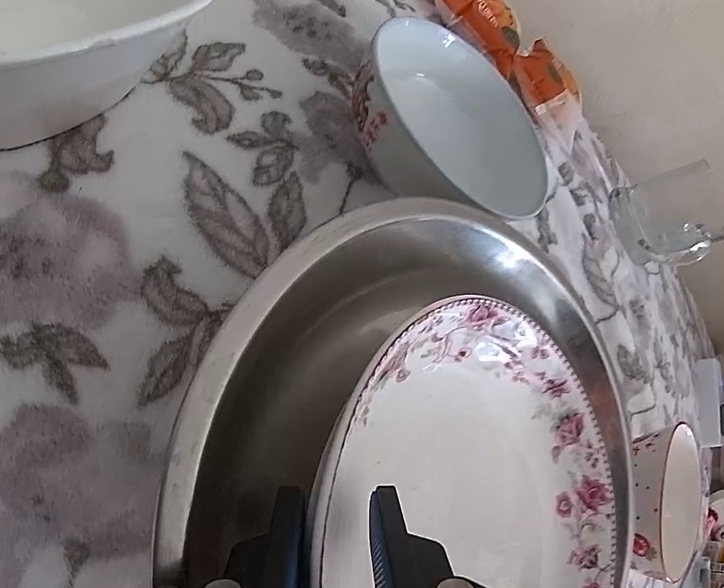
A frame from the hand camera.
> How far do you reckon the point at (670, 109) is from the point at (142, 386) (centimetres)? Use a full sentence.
Measured point to point, the point at (670, 109) and the point at (142, 386) are 58.7 cm apart.
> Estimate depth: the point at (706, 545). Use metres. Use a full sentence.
From where the picture was taken, the point at (706, 545) is about 0.464 m away.
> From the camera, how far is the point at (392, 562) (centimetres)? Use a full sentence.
From the lens, the point at (392, 562) is about 8.4 cm away.
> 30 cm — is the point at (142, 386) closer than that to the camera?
yes
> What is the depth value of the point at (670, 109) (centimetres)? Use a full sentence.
From the viewpoint of this photo, the point at (670, 109) is 44.5 cm away.
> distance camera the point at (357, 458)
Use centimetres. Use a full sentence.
The estimated depth of the point at (357, 458) from the camera is 13.9 cm.
